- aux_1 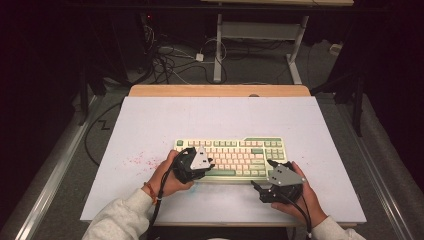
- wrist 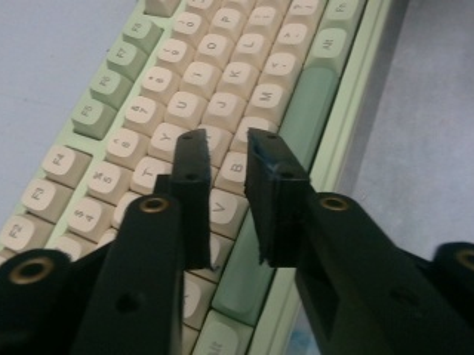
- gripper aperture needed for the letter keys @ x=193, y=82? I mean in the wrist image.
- approx. 17 millimeters
